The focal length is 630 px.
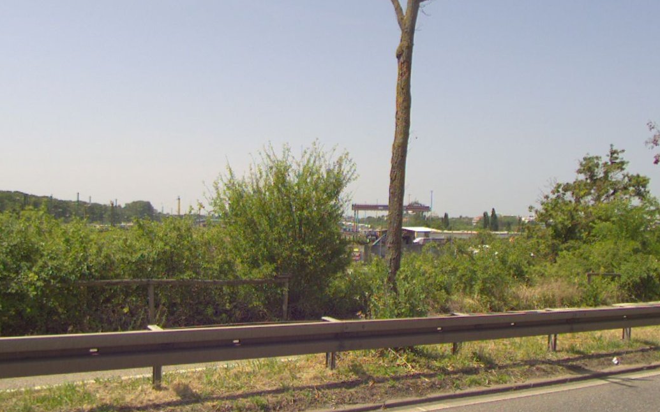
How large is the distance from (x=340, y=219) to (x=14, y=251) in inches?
223

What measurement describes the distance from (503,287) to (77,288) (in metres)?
10.2

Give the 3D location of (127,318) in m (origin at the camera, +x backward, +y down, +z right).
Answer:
(-8.12, 1.45, -2.71)

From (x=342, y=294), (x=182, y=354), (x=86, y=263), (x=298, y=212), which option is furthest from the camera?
(x=342, y=294)

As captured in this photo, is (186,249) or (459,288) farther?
(459,288)

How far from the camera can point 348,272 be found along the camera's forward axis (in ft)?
42.2

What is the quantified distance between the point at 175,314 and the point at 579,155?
100ft

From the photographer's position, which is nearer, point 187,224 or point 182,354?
point 182,354

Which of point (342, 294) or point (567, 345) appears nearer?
point (567, 345)

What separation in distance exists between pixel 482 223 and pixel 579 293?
3026 mm

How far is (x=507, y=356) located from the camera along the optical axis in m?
8.09

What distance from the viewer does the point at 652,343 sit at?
10059 millimetres

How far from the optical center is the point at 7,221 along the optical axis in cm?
784

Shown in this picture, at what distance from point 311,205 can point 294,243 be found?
99 cm

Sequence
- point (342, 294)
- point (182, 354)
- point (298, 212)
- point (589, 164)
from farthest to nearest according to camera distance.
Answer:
point (589, 164) → point (342, 294) → point (298, 212) → point (182, 354)

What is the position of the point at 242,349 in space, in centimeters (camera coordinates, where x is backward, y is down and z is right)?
(-571, 127, -81)

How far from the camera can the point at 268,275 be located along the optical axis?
33.1 feet

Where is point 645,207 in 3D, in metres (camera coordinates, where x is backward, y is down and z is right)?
(-23.51, 0.11, 10.94)

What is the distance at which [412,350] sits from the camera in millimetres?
7782

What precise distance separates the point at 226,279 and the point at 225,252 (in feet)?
5.14

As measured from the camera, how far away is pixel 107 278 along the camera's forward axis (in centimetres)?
813

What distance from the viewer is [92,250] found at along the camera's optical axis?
8.41m

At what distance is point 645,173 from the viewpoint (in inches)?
1261
